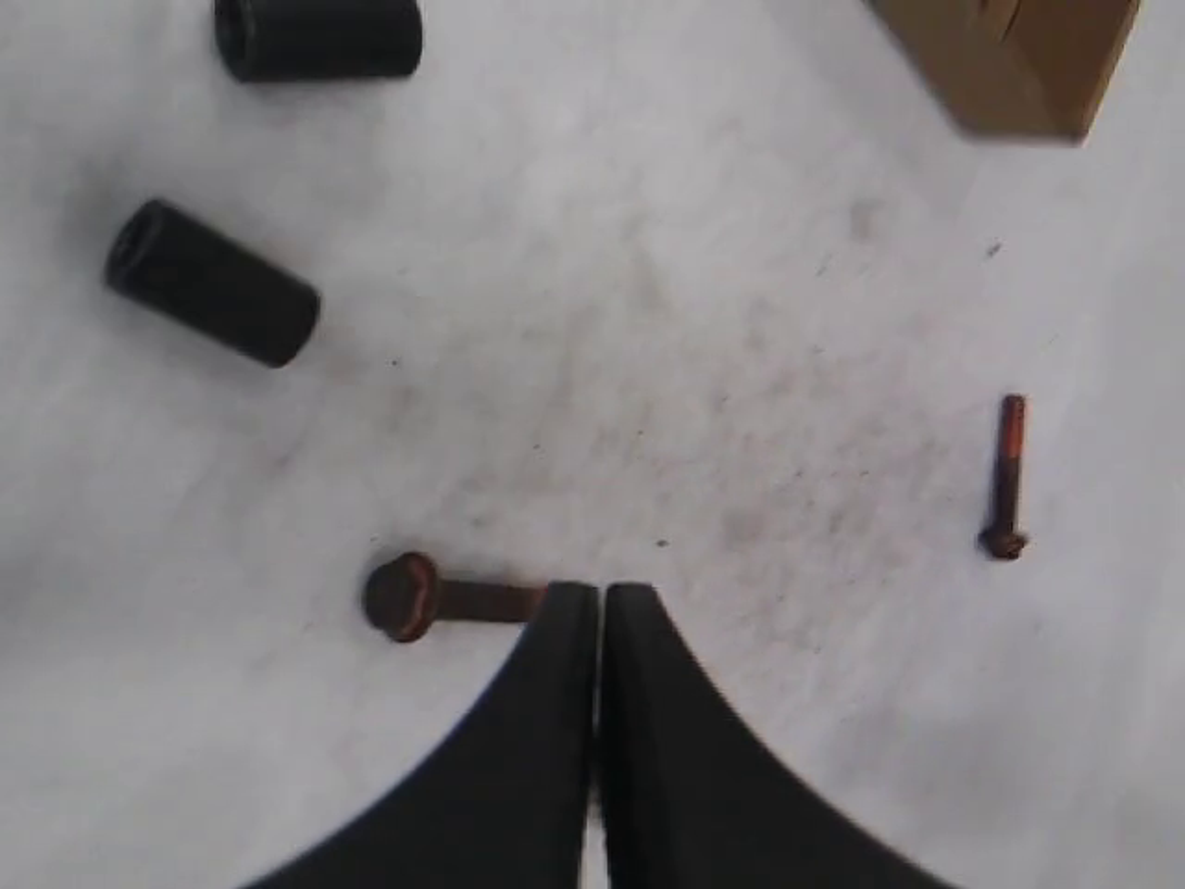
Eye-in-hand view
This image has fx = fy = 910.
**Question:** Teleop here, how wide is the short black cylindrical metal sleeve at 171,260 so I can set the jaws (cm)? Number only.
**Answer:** 1.7

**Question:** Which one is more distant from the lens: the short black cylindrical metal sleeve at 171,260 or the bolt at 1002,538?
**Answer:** bolt

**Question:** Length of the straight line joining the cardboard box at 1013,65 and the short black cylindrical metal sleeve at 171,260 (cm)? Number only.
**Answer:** 23.8

